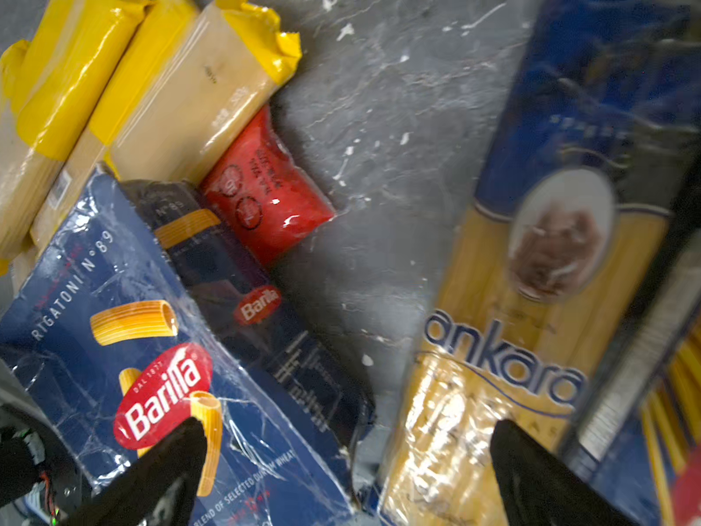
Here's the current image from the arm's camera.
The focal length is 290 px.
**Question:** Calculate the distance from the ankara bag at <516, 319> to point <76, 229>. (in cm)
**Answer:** Approx. 23 cm

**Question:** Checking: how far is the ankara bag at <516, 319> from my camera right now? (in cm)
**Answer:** Approx. 13 cm

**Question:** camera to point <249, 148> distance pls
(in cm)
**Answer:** Approx. 19 cm

